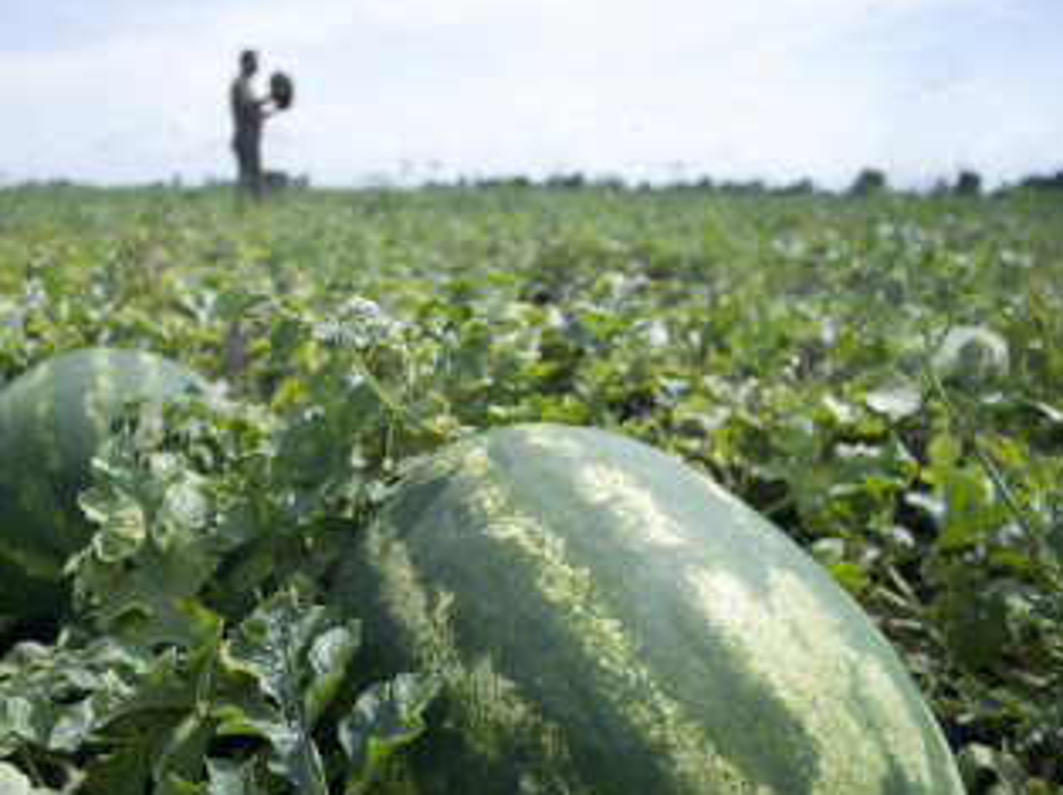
Q: What's the depth to the serrated leaf near [384, 725]? Answer in m. Answer in a sentence.
A: From the viewpoint of this photo, the serrated leaf near [384, 725] is 0.539 m away.
Q: Compare the depth of the surface at [624, 549] and the watermelon near [42, 471]. Which is farther? Answer in a sentence.
A: Between the surface at [624, 549] and the watermelon near [42, 471], the more distant from the lens is the watermelon near [42, 471].
Q: Which one is less deep in the scene, the surface at [8, 522] or the surface at [475, 732]? Answer in a sentence.
A: Of the surface at [8, 522] and the surface at [475, 732], the one in front from the camera's view is the surface at [475, 732].
Q: I need the actual distance from the serrated leaf near [384, 725] to the watermelon near [42, 471], not the on-screen one. Answer in m. Answer in a sentence.
A: The segment joining the serrated leaf near [384, 725] and the watermelon near [42, 471] has a length of 0.471 m.
Q: Depth to the surface at [583, 532], please. Answer in m. Answer in a sentence.
A: The distance between the camera and the surface at [583, 532] comes out to 0.601 m.
Q: Measure the surface at [624, 549] to the surface at [8, 522], straight line. Answer in m. Answer in a sentence.
A: The direct distance between the surface at [624, 549] and the surface at [8, 522] works out to 0.532 m.
Q: How far is the surface at [583, 532] located from the surface at [475, 732]? Answer in m. Answer in a sentence.
A: The actual distance between the surface at [583, 532] and the surface at [475, 732] is close to 0.120 m.
